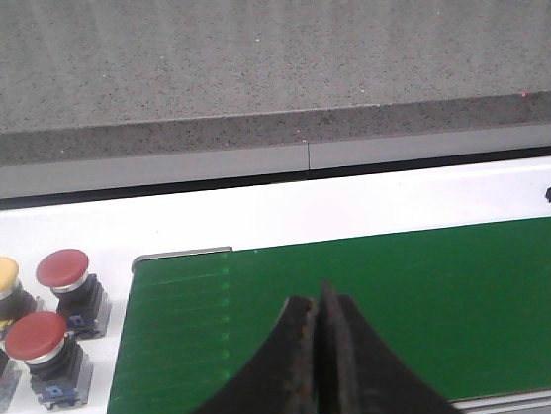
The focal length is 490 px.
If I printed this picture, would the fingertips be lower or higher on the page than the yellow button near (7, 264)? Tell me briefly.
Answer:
In the picture, the fingertips appear lower than the yellow button near (7, 264).
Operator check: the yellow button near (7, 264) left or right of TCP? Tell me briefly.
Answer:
Going by the photo, left.
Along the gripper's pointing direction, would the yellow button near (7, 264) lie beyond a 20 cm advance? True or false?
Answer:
True.
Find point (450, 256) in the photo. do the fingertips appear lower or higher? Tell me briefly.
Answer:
The fingertips are lower in the photo.
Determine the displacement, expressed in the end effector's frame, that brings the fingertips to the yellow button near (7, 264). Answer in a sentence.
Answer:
The gripper should go 23.7 cm to the left, 9.7 cm down and 25.2 cm forward.
